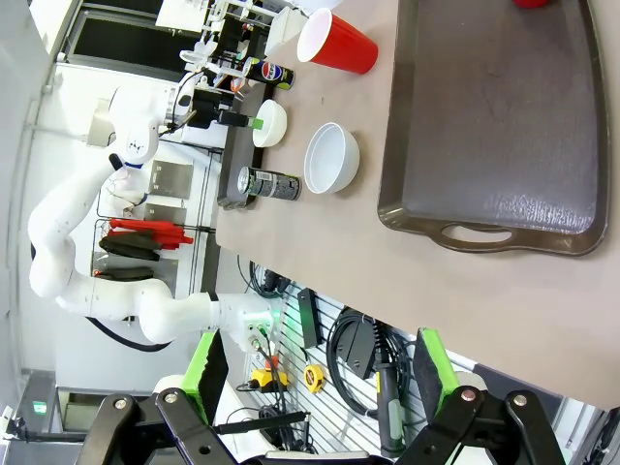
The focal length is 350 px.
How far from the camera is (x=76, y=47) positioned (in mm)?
2696

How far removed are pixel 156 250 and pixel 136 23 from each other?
2565mm

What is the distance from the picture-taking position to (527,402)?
0.08m

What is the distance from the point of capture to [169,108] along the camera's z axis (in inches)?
25.64

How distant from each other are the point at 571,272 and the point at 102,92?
397.8 centimetres

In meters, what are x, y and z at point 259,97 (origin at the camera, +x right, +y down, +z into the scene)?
(-0.149, -0.411, 0.949)

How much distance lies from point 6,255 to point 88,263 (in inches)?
38.98

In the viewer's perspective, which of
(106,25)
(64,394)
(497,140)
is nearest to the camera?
(497,140)

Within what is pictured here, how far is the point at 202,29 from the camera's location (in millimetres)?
2262

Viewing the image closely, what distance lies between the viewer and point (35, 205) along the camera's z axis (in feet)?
9.26

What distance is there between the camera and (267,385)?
3.013 feet

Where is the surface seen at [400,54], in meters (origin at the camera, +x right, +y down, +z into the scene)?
(0.126, -0.259, 0.434)

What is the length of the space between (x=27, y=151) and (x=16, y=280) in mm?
1344

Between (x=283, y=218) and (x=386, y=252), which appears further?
(x=283, y=218)

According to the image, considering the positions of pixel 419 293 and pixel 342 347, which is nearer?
pixel 419 293

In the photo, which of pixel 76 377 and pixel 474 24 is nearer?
pixel 474 24

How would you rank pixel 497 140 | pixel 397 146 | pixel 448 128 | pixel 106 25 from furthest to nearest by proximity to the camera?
1. pixel 106 25
2. pixel 397 146
3. pixel 448 128
4. pixel 497 140

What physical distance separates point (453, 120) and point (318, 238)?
1.033 ft

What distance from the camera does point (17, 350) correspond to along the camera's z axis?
2.77m

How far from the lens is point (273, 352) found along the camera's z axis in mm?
987

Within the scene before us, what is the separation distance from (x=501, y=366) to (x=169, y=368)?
433.6cm

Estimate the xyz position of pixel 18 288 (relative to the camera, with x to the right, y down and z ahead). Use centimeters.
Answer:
(-310.3, 51.4, 278.3)

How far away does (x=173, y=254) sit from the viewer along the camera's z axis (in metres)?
3.87
